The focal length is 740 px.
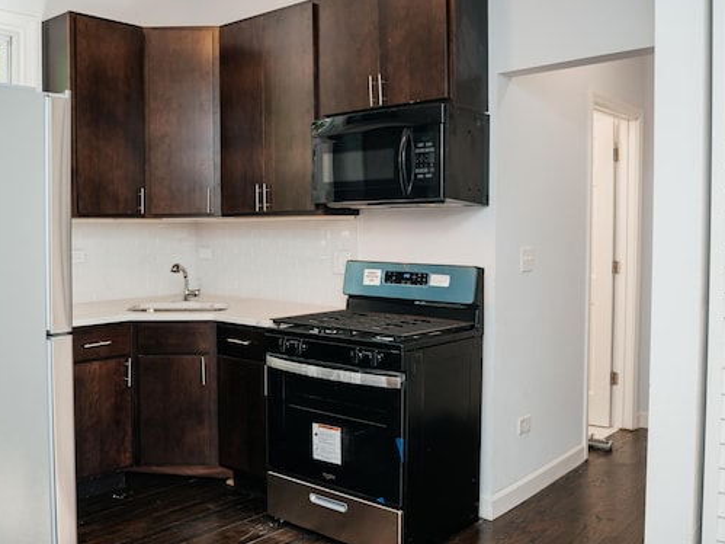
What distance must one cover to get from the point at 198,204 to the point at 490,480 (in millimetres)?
2107

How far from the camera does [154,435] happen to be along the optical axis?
3.77 m

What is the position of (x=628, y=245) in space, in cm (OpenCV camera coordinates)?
(175, -18, 494)

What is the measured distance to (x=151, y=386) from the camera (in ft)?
12.3

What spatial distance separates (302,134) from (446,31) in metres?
0.90

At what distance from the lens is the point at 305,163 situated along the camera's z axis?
363 cm

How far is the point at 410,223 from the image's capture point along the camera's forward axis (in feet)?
11.8

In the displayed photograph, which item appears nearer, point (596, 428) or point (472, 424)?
point (472, 424)

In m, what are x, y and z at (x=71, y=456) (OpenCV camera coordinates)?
(-0.79, 0.50, 1.98)

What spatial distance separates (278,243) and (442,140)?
5.11 ft

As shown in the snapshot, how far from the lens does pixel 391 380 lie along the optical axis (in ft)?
9.47

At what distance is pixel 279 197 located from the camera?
376 centimetres

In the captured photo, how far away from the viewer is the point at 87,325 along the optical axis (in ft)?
11.6

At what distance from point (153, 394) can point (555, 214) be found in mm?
2276

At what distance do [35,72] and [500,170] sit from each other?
8.21ft

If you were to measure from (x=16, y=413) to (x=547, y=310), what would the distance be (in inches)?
106

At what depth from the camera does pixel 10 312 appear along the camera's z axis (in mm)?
1832

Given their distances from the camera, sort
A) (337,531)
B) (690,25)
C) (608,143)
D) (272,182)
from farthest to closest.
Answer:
(608,143) → (272,182) → (337,531) → (690,25)

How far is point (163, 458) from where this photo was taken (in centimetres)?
378

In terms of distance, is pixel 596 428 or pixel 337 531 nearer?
pixel 337 531

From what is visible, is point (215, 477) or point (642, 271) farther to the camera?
point (642, 271)

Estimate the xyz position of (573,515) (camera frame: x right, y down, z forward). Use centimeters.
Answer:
(98, 113, 348)

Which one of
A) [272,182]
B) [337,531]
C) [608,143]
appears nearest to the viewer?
[337,531]
